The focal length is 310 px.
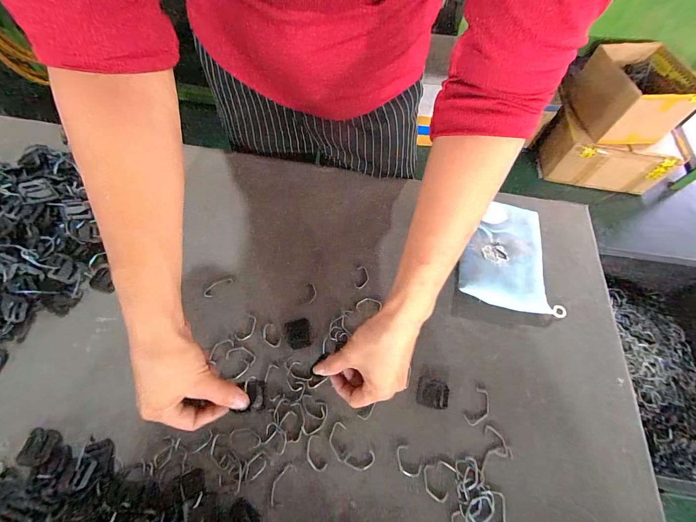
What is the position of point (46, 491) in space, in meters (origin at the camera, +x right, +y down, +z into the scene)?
(-0.281, 0.215, 0.289)

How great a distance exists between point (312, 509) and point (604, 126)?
147.3 centimetres

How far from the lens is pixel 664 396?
463 mm

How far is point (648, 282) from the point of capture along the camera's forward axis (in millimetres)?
626

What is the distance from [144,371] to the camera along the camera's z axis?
246 millimetres

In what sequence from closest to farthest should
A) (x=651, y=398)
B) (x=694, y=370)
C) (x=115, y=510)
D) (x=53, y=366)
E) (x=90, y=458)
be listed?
(x=115, y=510)
(x=90, y=458)
(x=53, y=366)
(x=651, y=398)
(x=694, y=370)

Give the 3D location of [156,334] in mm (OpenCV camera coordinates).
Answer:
(-150, 57, 242)

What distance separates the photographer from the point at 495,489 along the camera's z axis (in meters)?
0.319

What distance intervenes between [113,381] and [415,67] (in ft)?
1.741

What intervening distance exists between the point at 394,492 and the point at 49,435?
362 mm

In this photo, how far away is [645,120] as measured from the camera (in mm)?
1087

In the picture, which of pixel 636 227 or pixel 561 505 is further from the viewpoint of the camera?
pixel 636 227

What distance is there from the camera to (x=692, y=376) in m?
0.511

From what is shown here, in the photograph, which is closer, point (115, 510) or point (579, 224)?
point (115, 510)

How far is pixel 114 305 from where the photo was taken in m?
0.393

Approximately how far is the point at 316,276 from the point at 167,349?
0.208 meters

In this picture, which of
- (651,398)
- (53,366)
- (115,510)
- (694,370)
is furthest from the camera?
(694,370)

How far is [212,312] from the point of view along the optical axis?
1.280ft

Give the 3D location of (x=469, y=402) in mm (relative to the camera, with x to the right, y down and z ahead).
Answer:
(140, 163, 357)

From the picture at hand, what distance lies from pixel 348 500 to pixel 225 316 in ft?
0.796

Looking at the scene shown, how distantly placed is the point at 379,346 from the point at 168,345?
0.576ft

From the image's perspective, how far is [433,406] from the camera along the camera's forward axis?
0.352 m
